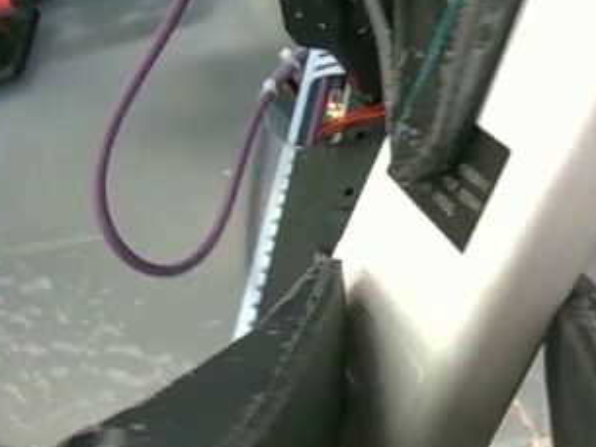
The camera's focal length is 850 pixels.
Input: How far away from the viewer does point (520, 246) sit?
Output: Approx. 112 mm.
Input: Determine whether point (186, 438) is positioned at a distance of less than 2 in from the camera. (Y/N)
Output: N.
